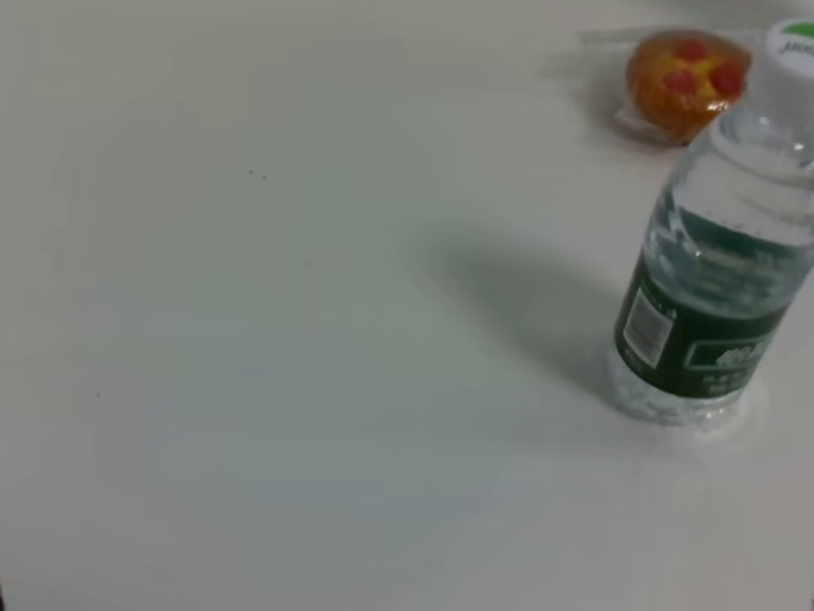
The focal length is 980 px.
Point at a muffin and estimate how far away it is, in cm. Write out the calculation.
Position in the image: (681, 77)
Opposite edges: (640, 118), (721, 37)
Size in pixels = √((721 - 640)² + (118 - 37)²) = 115 px
Actual size ≈ 6.3 cm
Depth = focal length · actual size / size in pixels = 980 · 6.3 / 115 = 53.7 cm
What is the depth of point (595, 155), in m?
0.53
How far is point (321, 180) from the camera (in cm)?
51.8
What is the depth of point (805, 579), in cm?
38.3
